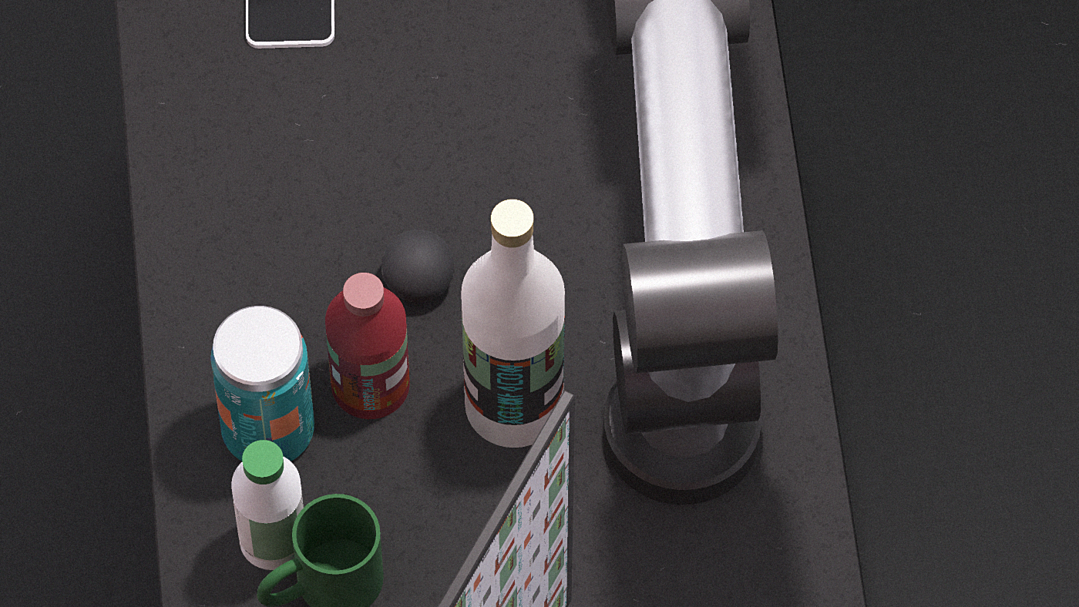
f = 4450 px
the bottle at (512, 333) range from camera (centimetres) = 324
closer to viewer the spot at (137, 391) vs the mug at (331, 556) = mug at (331, 556)
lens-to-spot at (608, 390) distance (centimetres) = 344
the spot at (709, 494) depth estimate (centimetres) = 338
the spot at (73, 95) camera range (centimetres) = 431
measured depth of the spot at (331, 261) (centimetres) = 349
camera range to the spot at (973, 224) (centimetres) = 424
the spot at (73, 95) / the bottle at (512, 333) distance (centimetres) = 117
